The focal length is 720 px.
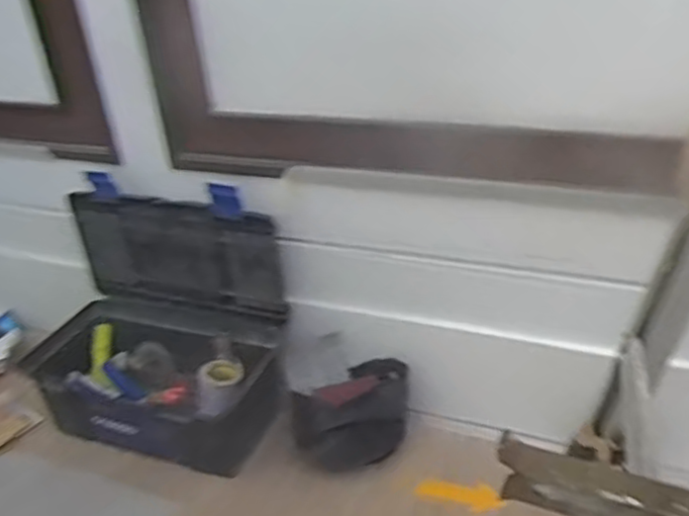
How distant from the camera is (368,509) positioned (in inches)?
39.62

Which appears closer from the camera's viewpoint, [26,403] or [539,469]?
[539,469]

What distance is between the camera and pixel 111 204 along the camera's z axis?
1187 mm

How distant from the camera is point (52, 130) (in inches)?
48.32

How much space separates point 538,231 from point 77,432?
0.825m

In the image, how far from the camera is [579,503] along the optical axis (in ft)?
2.101

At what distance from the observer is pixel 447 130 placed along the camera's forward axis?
3.126 ft

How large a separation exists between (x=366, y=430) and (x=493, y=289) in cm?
27.4

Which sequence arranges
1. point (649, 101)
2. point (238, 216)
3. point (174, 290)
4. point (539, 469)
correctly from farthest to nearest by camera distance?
point (174, 290), point (238, 216), point (649, 101), point (539, 469)

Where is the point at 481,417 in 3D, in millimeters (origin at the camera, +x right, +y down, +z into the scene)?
(216, 252, 1139)

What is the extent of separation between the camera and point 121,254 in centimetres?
124.0

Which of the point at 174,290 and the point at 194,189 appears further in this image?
the point at 174,290

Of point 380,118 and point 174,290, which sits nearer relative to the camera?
point 380,118

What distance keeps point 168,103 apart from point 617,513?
828 mm

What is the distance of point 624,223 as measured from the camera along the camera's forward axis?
2.954 ft

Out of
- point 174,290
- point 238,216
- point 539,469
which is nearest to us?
point 539,469

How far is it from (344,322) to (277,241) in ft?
0.542

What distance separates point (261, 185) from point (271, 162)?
0.038 metres

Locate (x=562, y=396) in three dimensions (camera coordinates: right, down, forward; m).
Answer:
(0.325, 0.207, 1.075)

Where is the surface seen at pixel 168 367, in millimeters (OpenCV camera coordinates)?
(-320, 199, 1314)

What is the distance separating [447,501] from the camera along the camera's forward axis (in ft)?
3.364

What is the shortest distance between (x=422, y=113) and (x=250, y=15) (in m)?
0.268

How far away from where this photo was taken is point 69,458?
1.221 m
